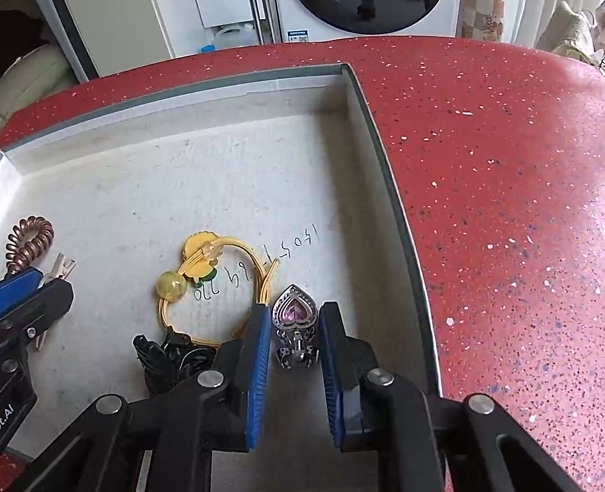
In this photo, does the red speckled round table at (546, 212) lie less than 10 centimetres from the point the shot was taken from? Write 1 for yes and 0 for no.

0

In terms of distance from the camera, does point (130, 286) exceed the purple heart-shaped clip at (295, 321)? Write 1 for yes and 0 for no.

1

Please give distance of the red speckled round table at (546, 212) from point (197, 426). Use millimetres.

Approximately 194 millimetres.

